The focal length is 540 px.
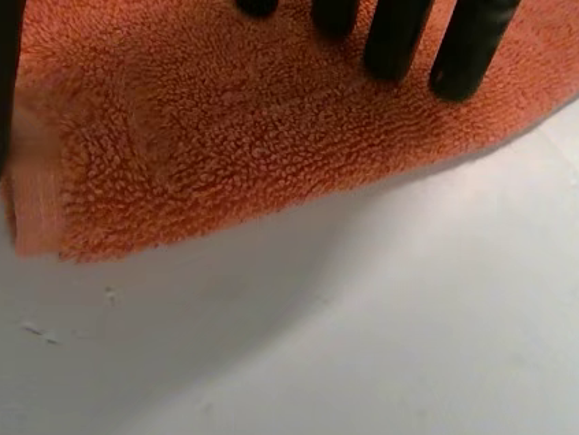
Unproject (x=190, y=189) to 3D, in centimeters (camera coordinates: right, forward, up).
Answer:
(-2.4, 12.7, 0.7)

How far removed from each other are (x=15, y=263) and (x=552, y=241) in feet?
0.552

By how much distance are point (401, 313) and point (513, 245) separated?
57 mm

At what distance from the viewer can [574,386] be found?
0.537 ft

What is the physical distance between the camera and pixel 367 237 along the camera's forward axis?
0.514 feet

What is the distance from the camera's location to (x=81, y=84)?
12.5 cm

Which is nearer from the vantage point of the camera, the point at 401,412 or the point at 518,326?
the point at 401,412

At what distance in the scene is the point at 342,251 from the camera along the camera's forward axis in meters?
0.150

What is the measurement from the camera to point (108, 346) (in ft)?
0.368

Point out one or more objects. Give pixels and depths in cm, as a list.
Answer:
- towel (227,108): 14.0 cm

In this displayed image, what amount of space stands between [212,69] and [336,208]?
52mm

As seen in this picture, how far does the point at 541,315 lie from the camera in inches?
6.78

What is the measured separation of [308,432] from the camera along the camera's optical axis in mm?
122

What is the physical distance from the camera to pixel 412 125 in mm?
173

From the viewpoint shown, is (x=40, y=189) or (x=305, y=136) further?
(x=305, y=136)

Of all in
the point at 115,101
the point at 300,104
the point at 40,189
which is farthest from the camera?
the point at 300,104

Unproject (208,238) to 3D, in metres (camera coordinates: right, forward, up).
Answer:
(-0.020, 0.133, -0.005)

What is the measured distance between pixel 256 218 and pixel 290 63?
0.051 metres
